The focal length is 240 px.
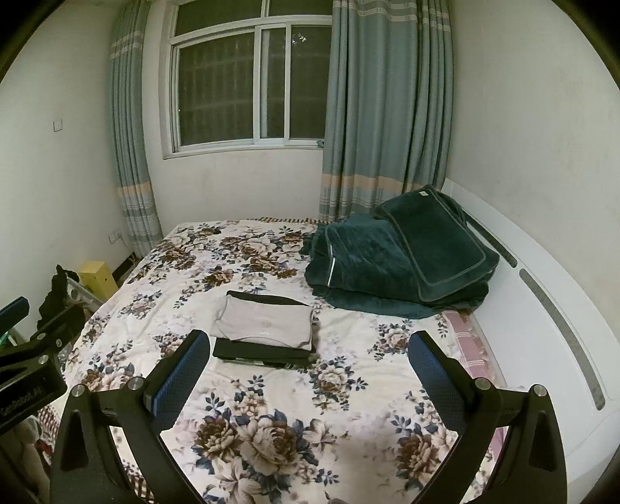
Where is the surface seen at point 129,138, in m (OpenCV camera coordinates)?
(-1.315, -0.903, 1.220)

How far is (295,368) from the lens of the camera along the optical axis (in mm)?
660

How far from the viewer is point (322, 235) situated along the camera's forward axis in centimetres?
101.5

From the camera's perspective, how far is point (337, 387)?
2.002ft

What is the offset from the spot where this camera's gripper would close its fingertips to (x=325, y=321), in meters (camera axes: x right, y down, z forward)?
(0.065, 0.177, 0.693)

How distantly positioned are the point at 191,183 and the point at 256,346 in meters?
1.45

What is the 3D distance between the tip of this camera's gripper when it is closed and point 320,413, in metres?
0.55

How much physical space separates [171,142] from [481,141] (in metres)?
2.05

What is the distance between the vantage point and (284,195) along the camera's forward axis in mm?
1566

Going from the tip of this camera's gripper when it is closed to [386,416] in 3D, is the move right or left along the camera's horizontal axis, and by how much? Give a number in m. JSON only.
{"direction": "right", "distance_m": 0.217}

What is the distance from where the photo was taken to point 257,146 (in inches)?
56.21

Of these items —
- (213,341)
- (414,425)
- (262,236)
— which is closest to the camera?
(414,425)

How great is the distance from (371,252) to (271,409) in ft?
2.15

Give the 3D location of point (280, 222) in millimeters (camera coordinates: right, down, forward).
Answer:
(-154, -226, 1400)

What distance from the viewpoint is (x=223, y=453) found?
0.41m

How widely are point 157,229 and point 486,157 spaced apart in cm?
234.2

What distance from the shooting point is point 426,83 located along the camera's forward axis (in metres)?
0.97

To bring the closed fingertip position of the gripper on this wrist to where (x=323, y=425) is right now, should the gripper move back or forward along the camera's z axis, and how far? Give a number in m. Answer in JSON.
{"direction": "forward", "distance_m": 0.380}

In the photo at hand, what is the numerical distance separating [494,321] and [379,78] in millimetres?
1369

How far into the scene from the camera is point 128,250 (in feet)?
5.63

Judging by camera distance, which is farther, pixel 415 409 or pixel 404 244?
pixel 404 244

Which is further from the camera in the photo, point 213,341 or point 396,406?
point 213,341

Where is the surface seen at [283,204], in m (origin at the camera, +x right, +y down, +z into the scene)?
(-0.159, -0.388, 1.595)

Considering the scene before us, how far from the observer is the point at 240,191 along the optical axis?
5.161ft

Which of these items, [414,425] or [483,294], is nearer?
[414,425]

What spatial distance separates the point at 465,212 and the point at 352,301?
0.79 meters

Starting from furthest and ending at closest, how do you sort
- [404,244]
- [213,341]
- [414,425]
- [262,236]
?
[262,236]
[404,244]
[213,341]
[414,425]
